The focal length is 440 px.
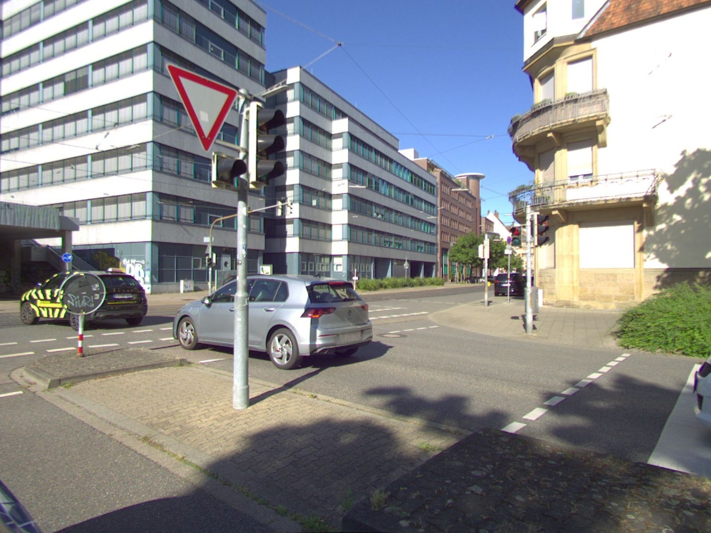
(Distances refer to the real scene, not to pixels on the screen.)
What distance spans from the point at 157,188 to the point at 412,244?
5038 centimetres

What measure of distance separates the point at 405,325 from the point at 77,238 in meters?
35.0

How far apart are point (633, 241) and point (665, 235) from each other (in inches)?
42.5

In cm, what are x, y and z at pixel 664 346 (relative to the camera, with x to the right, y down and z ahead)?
(638, 160, 939)

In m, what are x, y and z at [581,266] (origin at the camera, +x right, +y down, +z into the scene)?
(9.51, 0.01, 18.98)

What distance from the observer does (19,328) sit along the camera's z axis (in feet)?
39.8

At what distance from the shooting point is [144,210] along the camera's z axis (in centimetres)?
3378

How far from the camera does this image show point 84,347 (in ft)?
28.5

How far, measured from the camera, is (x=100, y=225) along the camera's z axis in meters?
36.0

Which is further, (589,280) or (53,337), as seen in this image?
(589,280)

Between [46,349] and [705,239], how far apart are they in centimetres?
2035

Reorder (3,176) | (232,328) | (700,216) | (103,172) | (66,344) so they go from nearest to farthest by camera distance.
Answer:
(232,328) < (66,344) < (700,216) < (103,172) < (3,176)

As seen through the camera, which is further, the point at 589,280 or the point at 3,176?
the point at 3,176

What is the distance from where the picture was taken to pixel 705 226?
16305 mm

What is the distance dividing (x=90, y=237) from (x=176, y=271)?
823 centimetres

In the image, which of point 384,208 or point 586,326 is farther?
point 384,208

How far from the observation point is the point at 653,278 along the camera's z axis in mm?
17212

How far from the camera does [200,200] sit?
37.8 metres

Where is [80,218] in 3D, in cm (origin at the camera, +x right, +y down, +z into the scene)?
(-2383, -401, 3765)

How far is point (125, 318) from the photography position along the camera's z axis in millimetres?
11461

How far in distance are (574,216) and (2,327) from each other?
20.8 metres

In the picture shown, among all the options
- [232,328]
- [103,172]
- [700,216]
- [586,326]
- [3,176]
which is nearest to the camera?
[232,328]

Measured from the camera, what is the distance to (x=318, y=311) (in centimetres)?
676
